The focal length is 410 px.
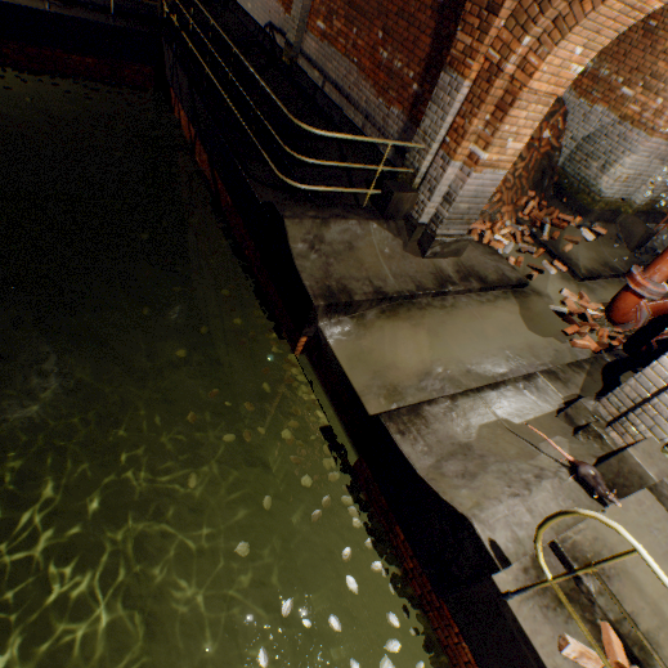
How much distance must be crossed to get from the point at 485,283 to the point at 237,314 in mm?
4508

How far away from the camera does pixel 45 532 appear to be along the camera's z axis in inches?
270

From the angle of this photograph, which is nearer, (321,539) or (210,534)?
(321,539)

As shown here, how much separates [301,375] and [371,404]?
50.9 inches

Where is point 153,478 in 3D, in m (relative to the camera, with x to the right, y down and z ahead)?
(-3.55, 2.83, 7.78)

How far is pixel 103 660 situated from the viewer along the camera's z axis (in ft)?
19.6

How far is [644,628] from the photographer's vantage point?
3474mm

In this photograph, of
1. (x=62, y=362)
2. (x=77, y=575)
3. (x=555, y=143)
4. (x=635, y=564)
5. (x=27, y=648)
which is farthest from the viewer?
(x=555, y=143)

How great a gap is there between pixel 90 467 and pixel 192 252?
542 centimetres

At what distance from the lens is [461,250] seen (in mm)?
6993

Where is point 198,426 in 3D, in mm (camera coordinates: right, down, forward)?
(-2887, 1976, 8510)

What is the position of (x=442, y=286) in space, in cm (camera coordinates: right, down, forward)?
(163, -72, 645)

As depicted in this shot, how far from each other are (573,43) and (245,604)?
29.4 feet

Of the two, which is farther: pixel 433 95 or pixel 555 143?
pixel 555 143

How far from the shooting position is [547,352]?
21.1 feet

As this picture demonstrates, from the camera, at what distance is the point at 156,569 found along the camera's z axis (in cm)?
682

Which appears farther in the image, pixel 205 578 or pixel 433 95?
pixel 205 578

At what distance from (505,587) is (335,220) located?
477 centimetres

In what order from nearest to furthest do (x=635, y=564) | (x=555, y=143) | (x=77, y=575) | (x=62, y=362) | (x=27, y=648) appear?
(x=635, y=564) < (x=27, y=648) < (x=77, y=575) < (x=62, y=362) < (x=555, y=143)

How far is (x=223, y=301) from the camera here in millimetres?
8593

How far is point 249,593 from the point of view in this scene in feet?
22.3

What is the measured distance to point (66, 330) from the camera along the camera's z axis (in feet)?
31.4

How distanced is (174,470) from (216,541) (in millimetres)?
1656
